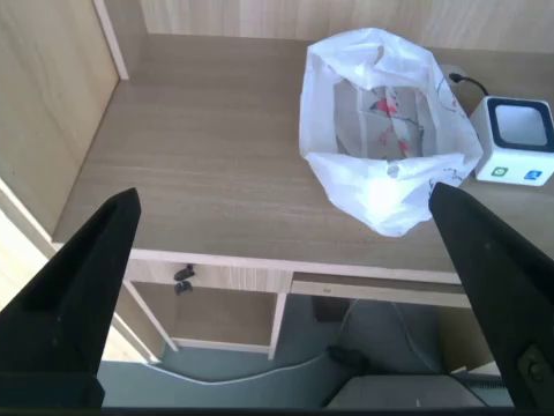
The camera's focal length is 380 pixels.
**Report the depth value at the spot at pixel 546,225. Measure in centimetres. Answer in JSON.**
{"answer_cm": 54.8}

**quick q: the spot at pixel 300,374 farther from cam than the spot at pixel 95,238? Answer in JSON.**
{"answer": true}

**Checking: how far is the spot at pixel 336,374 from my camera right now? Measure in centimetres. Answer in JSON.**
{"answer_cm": 109.0}

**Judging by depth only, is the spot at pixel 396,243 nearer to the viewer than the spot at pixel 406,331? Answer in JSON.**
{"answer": true}

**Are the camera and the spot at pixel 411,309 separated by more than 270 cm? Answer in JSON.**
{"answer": false}

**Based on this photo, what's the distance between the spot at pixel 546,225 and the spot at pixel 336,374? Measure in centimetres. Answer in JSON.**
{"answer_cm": 72.9}

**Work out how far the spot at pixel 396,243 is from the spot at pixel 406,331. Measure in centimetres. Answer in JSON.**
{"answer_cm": 77.1}

